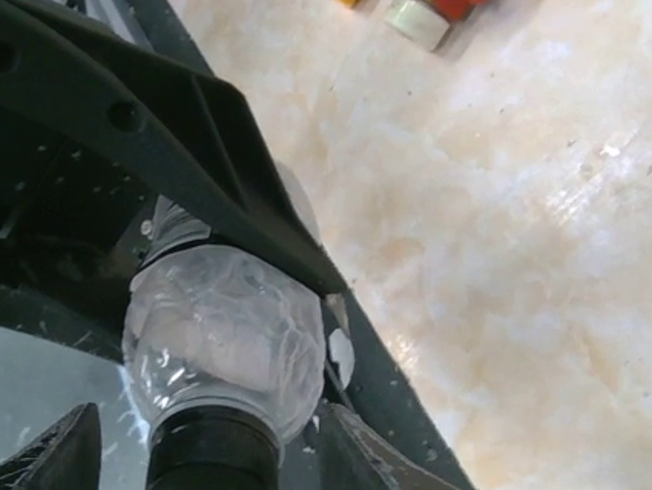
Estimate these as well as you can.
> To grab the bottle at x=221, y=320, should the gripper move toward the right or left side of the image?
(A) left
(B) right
(A)
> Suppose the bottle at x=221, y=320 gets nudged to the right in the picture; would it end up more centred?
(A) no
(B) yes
(B)
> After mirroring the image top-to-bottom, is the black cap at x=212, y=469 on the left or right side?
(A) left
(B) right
(A)
